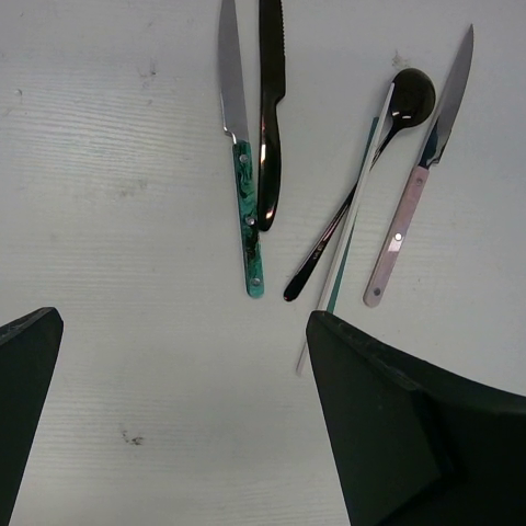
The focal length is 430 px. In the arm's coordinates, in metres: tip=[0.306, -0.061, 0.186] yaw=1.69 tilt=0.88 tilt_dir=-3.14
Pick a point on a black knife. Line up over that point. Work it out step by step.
Black knife: pixel (273, 79)
Where the gripper would land: (160, 290)
Error right in the picture: about 0.082 m
Error up in the picture: about 0.156 m
Picture right, in the arm's axes = (cos(yaw), sin(yaw)) = (cos(1.69), sin(1.69)) = (-0.119, 0.993)
Picture up, in the arm's axes = (-sin(yaw), cos(yaw)) = (-0.993, -0.119)
Move = error right * picture right + error up * picture up = 0.082 * (-0.119, 0.993) + 0.156 * (-0.993, -0.119) = (-0.165, 0.063) m
New position = tip + move = (0.306, -0.061) + (-0.165, 0.063) = (0.141, 0.002) m
Distance to move = sqrt((-0.165)^2 + 0.063^2) = 0.177 m
Lined up already (within 0.02 m)? 0.177 >= 0.02, so no
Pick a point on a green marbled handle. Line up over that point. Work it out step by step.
Green marbled handle: pixel (241, 148)
Where the gripper would land: (160, 290)
Error right in the picture: about 0.058 m
Error up in the picture: about 0.105 m
Picture right, in the arm's axes = (cos(yaw), sin(yaw)) = (cos(1.69), sin(1.69)) = (-0.119, 0.993)
Picture up, in the arm's axes = (-sin(yaw), cos(yaw)) = (-0.993, -0.119)
Move = error right * picture right + error up * picture up = 0.058 * (-0.119, 0.993) + 0.105 * (-0.993, -0.119) = (-0.111, 0.045) m
New position = tip + move = (0.306, -0.061) + (-0.111, 0.045) = (0.195, -0.016) m
Distance to move = sqrt((-0.111)^2 + 0.045^2) = 0.120 m
Lined up already (within 0.02 m)? 0.120 >= 0.02, so no
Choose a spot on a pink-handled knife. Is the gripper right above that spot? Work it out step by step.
Pink-handled knife: pixel (448, 106)
Where the gripper would land: (160, 290)
Error right in the picture: about 0.225 m
Error up in the picture: about 0.145 m
Picture right, in the arm's axes = (cos(yaw), sin(yaw)) = (cos(1.69), sin(1.69)) = (-0.119, 0.993)
Picture up, in the arm's axes = (-sin(yaw), cos(yaw)) = (-0.993, -0.119)
Move = error right * picture right + error up * picture up = 0.225 * (-0.119, 0.993) + 0.145 * (-0.993, -0.119) = (-0.171, 0.206) m
New position = tip + move = (0.306, -0.061) + (-0.171, 0.206) = (0.135, 0.145) m
Distance to move = sqrt((-0.171)^2 + 0.206^2) = 0.268 m
Lined up (within 0.02 m)? 0.268 >= 0.02, so no
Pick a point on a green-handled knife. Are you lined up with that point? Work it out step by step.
Green-handled knife: pixel (229, 46)
Where the gripper would land: (160, 290)
Error right in the picture: about 0.049 m
Error up in the picture: about 0.180 m
Picture right, in the arm's axes = (cos(yaw), sin(yaw)) = (cos(1.69), sin(1.69)) = (-0.119, 0.993)
Picture up, in the arm's axes = (-sin(yaw), cos(yaw)) = (-0.993, -0.119)
Move = error right * picture right + error up * picture up = 0.049 * (-0.119, 0.993) + 0.180 * (-0.993, -0.119) = (-0.185, 0.027) m
New position = tip + move = (0.306, -0.061) + (-0.185, 0.027) = (0.121, -0.034) m
Distance to move = sqrt((-0.185)^2 + 0.027^2) = 0.187 m
Lined up (within 0.02 m)? 0.187 >= 0.02, so no
